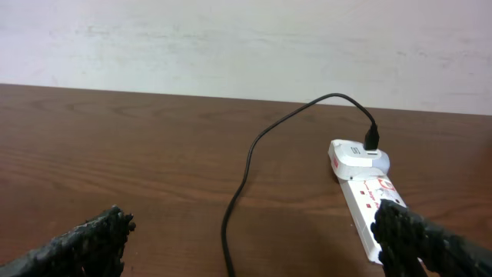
Prompt: Going 37 cm along the direction the fingers point: short of the socket seen at (369, 204) still?
[A] No
[B] Yes
Response: [A] No

Prompt: How far must I translate sideways so my jaws align with the socket seen at (369, 204)?
[A] left by 14.8 cm
[B] right by 14.8 cm
Response: [B] right by 14.8 cm

